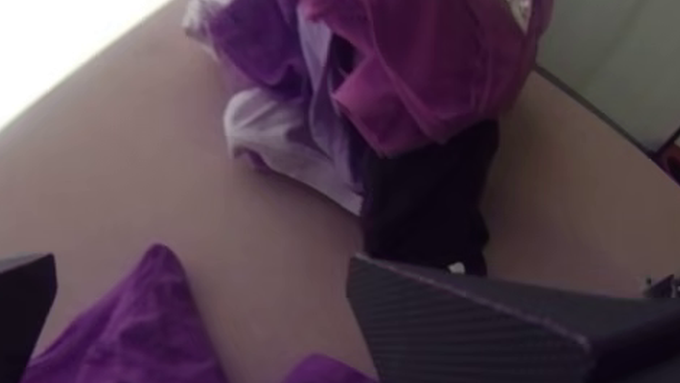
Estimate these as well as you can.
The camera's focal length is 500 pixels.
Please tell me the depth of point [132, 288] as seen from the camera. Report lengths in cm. Roughly 33.4 cm from the viewpoint.
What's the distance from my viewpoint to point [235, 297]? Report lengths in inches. It's roughly 14.7 in from the lens.
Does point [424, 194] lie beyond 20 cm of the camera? yes
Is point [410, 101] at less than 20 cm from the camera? no
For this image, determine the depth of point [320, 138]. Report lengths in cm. Maybe 38.3 cm.
